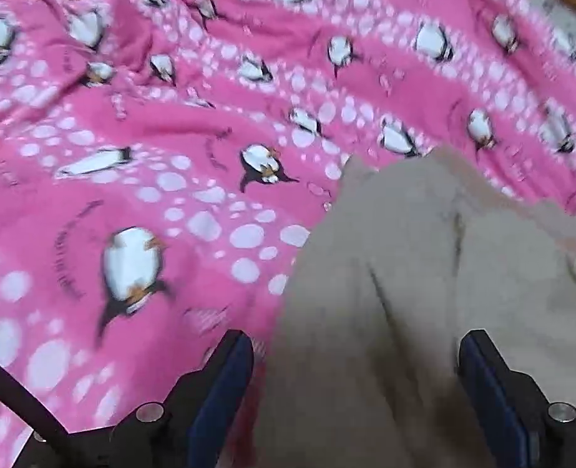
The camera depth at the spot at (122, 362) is 13.1 centimeters.
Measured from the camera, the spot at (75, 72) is 26.1 centimeters away.
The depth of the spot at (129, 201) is 19.1 centimeters.
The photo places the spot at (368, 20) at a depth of 39.4 centimeters.
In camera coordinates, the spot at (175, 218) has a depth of 19.6 centimeters.
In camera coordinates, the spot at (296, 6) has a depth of 39.9 centimeters.
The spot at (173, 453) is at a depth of 6.8 centimeters.
